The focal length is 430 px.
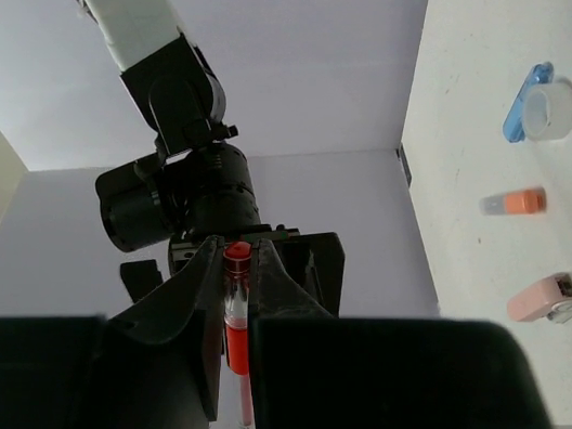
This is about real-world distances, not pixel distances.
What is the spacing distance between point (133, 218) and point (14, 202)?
903mm

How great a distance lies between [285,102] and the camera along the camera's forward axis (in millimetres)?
936

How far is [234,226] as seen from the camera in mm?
269

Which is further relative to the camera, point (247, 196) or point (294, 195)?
point (294, 195)

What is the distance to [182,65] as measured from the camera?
11.68 inches

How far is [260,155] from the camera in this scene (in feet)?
3.482

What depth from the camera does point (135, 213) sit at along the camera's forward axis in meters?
0.316

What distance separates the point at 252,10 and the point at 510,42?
0.474 meters

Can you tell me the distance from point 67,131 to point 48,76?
15.7 centimetres

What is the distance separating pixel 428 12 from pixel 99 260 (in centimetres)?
80.2

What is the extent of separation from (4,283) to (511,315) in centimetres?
94.0

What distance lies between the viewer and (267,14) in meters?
0.777

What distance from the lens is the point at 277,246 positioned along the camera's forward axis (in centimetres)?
24.6

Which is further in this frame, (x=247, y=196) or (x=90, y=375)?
(x=247, y=196)

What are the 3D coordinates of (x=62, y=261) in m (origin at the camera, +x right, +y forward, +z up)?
(-0.493, 0.904, -0.104)

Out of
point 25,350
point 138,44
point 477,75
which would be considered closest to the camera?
point 25,350

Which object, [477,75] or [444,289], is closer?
[477,75]

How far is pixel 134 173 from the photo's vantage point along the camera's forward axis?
12.62 inches

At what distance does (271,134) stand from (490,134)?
0.570 metres

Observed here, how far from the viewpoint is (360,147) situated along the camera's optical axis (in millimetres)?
1052

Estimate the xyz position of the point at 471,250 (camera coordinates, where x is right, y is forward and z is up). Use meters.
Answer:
(0.255, 0.605, -0.050)

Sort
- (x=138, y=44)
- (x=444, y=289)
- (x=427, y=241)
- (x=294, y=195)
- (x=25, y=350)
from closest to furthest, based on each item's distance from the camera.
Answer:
(x=25, y=350)
(x=138, y=44)
(x=444, y=289)
(x=427, y=241)
(x=294, y=195)

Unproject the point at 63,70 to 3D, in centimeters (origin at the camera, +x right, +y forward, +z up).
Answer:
(-46.7, 84.8, 30.1)
